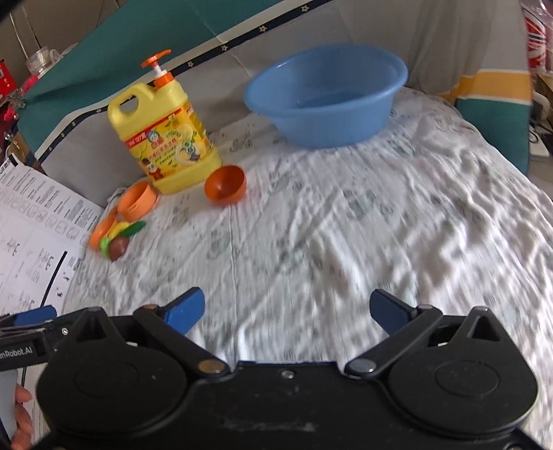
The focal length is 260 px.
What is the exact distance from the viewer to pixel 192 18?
1.118 feet

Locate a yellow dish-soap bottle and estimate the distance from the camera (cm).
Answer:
(165,138), 38.5 cm

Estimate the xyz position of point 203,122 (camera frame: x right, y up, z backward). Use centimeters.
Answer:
(-18.4, 23.4, -51.4)

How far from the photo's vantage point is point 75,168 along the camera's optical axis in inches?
21.80

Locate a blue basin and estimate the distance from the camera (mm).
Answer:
(325,95), 477 mm

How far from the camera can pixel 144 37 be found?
1.189 ft

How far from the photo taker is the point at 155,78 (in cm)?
32.5

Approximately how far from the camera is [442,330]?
75 mm

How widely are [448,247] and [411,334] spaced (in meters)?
0.184

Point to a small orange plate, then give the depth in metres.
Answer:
[100, 231], 0.484 metres

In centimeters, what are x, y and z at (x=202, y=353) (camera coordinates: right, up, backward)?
(-2.3, -3.3, -6.0)

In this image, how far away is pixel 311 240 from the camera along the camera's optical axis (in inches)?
11.14

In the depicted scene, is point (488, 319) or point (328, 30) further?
point (328, 30)

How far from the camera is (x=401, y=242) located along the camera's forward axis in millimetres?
239

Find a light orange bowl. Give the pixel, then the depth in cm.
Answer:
(138, 201), 43.7 cm

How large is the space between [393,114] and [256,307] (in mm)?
376

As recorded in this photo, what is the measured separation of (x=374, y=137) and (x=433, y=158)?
105 mm

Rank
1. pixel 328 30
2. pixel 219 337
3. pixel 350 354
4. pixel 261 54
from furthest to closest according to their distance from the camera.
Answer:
pixel 261 54
pixel 328 30
pixel 219 337
pixel 350 354

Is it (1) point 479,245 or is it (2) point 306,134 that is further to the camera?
(2) point 306,134

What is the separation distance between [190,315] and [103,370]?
0.068 m

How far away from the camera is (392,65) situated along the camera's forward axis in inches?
13.19
